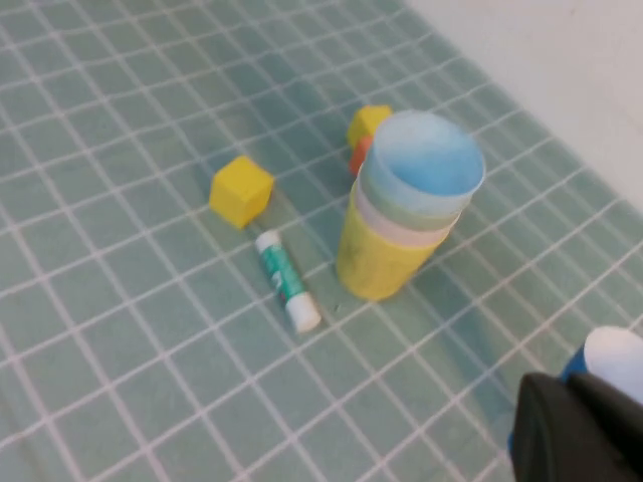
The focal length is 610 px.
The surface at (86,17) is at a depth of 23.9 in.
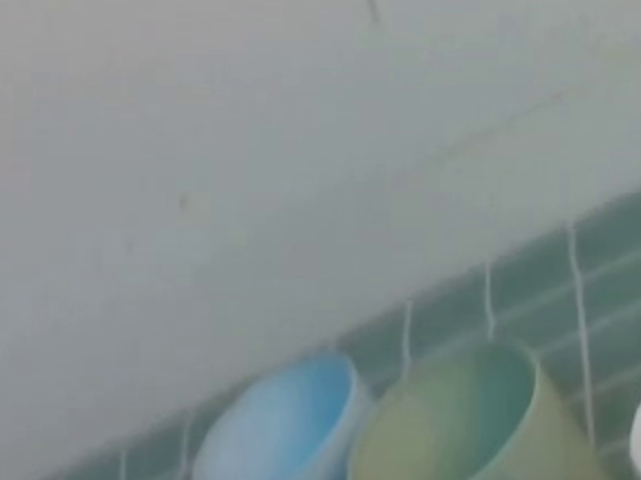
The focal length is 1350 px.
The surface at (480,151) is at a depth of 25.8 in.
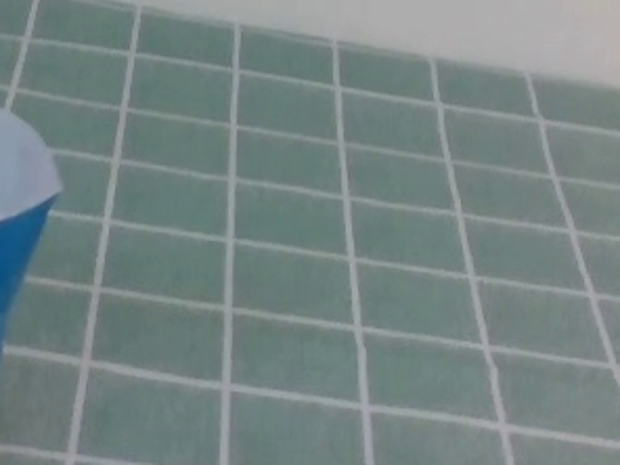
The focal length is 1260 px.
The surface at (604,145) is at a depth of 24.8 in.
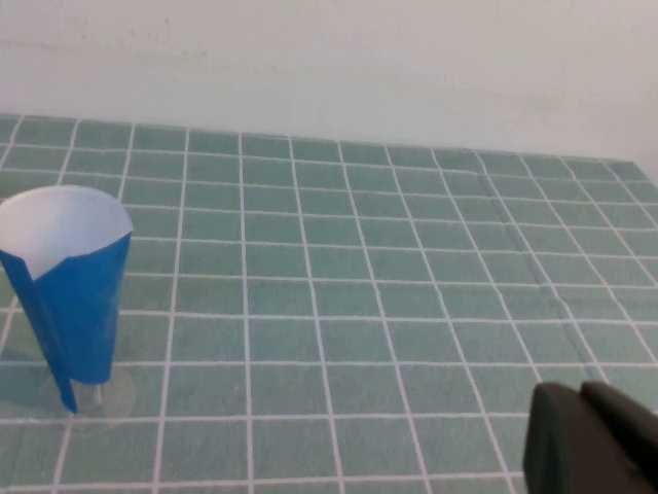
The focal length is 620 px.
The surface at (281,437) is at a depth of 14.4 in.
